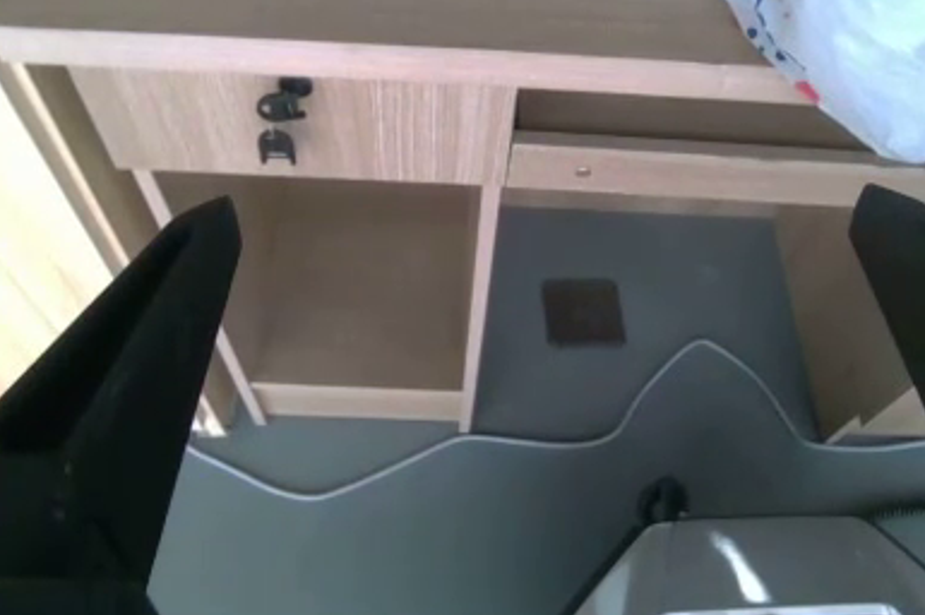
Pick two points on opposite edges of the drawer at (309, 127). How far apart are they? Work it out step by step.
Real size ~ 27.2 cm
Edges: (92, 117), (507, 137)
Size in the image = sqrt((507 - 92)**2 + (137 - 117)**2) = 415 px
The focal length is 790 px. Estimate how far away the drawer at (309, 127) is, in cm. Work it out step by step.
Depth = focal length * real size / size in the image = 790 * 27.2 / 415 = 51.8 cm
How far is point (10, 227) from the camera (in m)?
0.593
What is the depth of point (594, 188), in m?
0.567
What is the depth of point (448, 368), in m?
0.928
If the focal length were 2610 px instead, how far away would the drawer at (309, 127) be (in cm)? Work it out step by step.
Depth = focal length * real size / size in the image = 2610 * 27.2 / 415 = 171.1 cm
